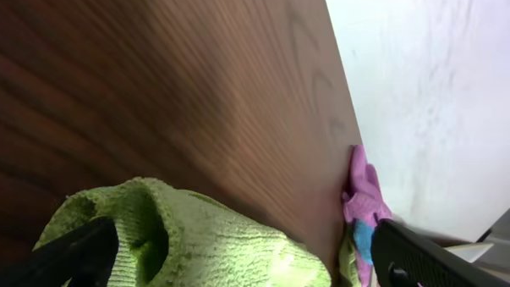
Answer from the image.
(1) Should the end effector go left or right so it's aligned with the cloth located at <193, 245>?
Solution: Left
